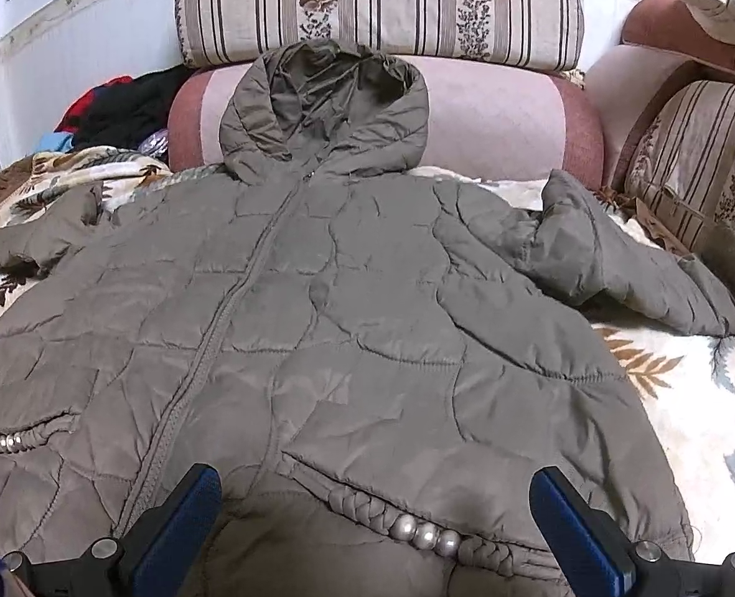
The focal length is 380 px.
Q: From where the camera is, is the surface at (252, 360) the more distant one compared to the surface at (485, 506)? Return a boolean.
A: True
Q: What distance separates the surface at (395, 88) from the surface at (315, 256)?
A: A string stretched from the surface at (395, 88) to the surface at (315, 256) would measure 0.353 metres.
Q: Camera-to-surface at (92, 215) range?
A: As far as I can tell, the surface at (92, 215) is 0.378 metres from the camera.
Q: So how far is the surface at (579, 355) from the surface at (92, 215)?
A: The distance of the surface at (579, 355) from the surface at (92, 215) is about 0.518 metres.
